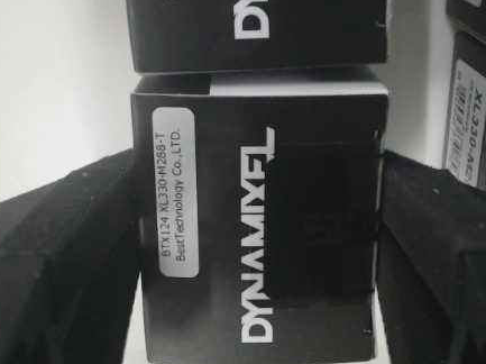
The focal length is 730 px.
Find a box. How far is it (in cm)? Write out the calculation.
Pixel: (258, 179)
Edges: (140, 224), (377, 215)
Span in the image = √((377 − 140)² + (224 − 215)²) = 237 px
Actual span ≈ 4.5 cm
Distance from the camera = focal length × actual span / span in the image = 730 × 4.5 / 237 = 13.9 cm
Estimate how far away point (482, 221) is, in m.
0.103
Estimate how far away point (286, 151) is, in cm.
13.4
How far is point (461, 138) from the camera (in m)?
0.182
